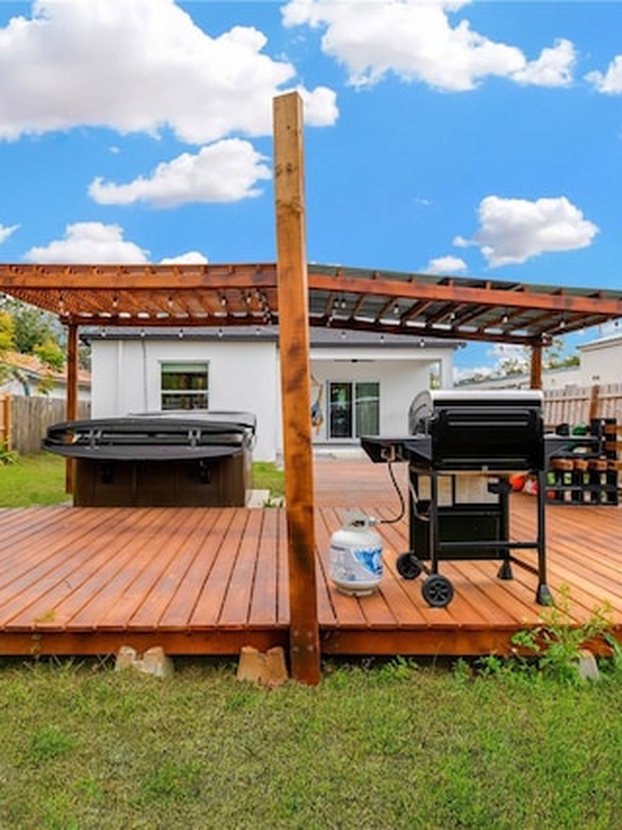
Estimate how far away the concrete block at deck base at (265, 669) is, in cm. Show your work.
Opposite edges: (236, 670), (287, 670)
Actual span ≈ 21.3 cm
Span in the image = 287 - 236 = 51 px
Focal length ≈ 610 px
Depth = focal length * actual span / span in the image = 610 * 21.3 / 51 = 254.8 cm
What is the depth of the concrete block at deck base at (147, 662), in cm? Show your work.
Opposite edges: (115, 656), (173, 666)
Actual span ≈ 24.7 cm
Span in the image = sqrt((173 - 115)^2 + (666 - 656)^2) = 59 px
Depth = focal length * actual span / span in the image = 610 * 24.7 / 59 = 255.4 cm
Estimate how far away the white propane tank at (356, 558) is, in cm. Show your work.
Opposite edges: (356, 510), (356, 596)
Actual span ≈ 41.2 cm
Span in the image = 596 - 510 = 86 px
Depth = focal length * actual span / span in the image = 610 * 41.2 / 86 = 292.2 cm
